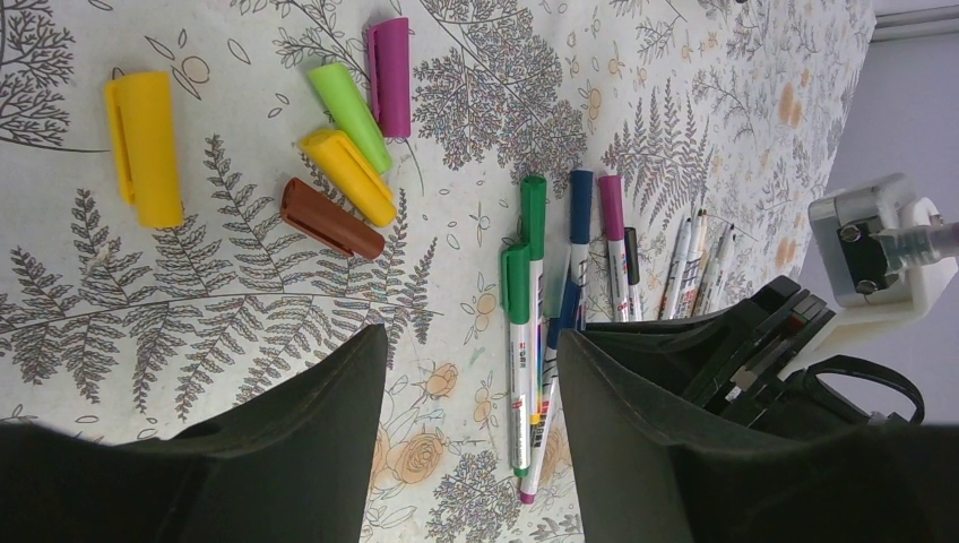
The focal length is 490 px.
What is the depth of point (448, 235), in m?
0.221
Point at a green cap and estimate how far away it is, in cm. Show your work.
Location: (534, 183)
Opposite edges: (534, 175), (534, 259)
Span in the image = 259 - 175 = 84 px
Physical span ≈ 4.2 cm
Distance = focal length × physical span / span in the image = 490 × 4.2 / 84 = 24.5 cm
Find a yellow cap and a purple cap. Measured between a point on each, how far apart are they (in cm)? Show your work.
Yellow cap: at (328, 146), depth ≈ 16.2 cm
Purple cap: at (390, 33), depth ≈ 17.1 cm
Difference across the image ≈ 4.6 cm
Depth difference = 17.1 - 16.2 = 0.9 cm
Distance = √(difference across the image² + depth difference²) = √(4.6² + 0.9²) = 4.7 cm
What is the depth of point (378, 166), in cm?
17.7
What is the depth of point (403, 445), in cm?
22.8
